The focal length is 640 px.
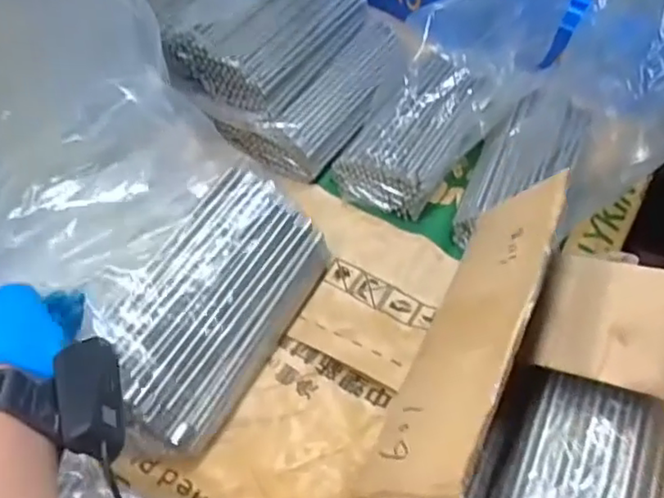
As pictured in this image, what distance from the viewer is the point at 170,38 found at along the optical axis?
0.709 meters

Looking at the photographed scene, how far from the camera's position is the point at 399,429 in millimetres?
430

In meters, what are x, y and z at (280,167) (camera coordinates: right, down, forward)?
(-0.061, -0.096, 0.749)

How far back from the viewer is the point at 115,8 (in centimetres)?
52.0

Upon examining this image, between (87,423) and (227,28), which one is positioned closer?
(87,423)

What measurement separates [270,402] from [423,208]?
0.292 meters

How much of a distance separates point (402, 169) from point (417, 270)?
0.112 metres

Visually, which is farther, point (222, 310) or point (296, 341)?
point (296, 341)

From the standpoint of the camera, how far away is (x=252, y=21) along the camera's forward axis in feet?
2.394

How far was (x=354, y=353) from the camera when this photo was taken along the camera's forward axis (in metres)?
0.607

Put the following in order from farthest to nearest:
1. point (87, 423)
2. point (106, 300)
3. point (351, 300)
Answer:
point (351, 300)
point (106, 300)
point (87, 423)

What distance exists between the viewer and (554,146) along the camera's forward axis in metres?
0.738

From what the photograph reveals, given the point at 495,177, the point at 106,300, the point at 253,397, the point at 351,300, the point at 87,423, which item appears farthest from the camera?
the point at 495,177

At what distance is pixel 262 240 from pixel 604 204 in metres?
0.406

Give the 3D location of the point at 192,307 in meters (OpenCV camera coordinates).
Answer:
(-0.120, 0.050, 0.549)

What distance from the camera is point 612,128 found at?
0.730 metres

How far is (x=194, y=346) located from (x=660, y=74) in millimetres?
442

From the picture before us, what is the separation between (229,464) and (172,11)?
48.2 cm

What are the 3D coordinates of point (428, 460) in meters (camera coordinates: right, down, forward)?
(0.058, 0.128, 0.384)

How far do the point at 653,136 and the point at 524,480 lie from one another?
417 mm

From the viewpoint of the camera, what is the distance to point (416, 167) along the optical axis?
698 mm

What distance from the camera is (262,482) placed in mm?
538

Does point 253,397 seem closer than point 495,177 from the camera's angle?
Yes
